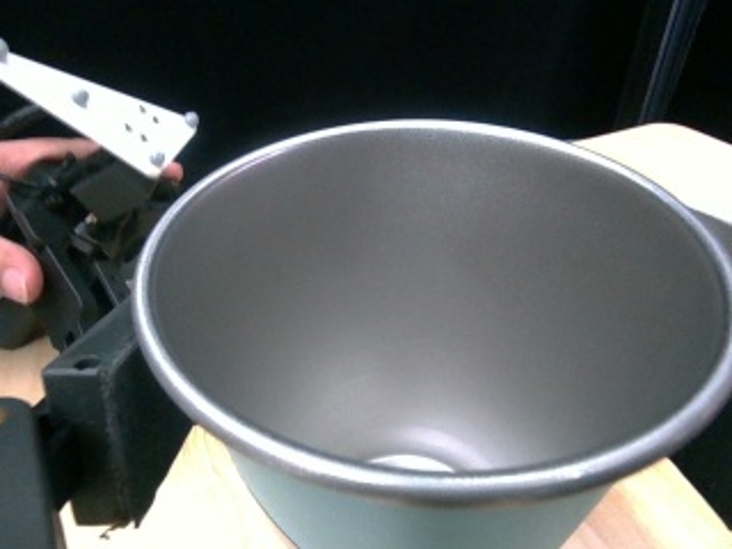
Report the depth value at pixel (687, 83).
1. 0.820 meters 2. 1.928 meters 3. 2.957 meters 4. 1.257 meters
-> 4
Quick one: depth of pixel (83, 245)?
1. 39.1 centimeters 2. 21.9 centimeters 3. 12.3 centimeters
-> 2
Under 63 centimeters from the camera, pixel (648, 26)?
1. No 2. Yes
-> 1
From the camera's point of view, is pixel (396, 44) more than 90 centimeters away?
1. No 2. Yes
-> 2
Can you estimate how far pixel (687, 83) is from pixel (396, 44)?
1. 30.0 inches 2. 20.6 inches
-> 1
